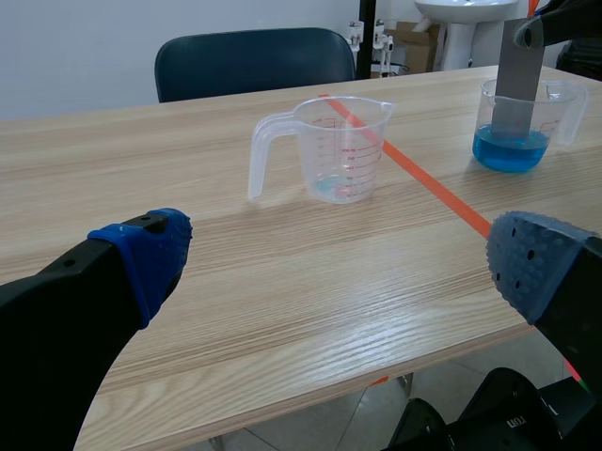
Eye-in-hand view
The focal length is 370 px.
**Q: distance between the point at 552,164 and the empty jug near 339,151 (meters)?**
about 0.293 m

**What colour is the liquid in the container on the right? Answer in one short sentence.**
The liquid is blue.

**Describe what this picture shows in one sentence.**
Robot grippers are around a wooden table that holds two clear plastic measuring jugs, with a dark chair on the far side.

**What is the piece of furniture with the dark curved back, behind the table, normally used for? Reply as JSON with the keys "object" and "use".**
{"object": "chair", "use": "sitting on"}

